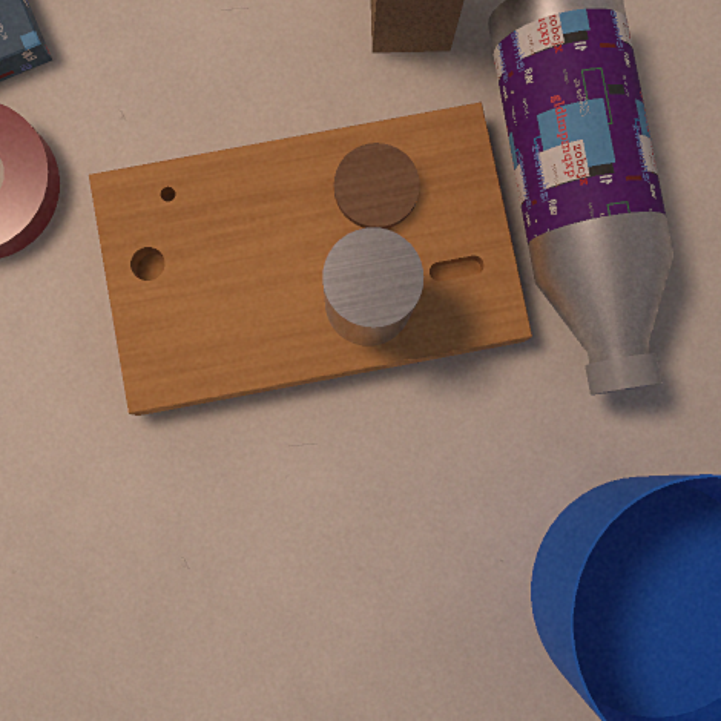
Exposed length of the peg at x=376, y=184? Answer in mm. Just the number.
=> 6
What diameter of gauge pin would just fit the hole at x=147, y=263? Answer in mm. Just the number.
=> 15
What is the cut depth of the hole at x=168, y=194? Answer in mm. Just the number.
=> 10
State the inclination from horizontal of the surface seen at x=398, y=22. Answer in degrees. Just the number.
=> 90
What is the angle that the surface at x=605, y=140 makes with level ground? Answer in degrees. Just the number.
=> 3
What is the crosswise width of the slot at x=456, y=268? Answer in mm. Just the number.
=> 9
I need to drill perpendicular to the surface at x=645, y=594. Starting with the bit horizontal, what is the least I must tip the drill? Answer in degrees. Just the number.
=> 90
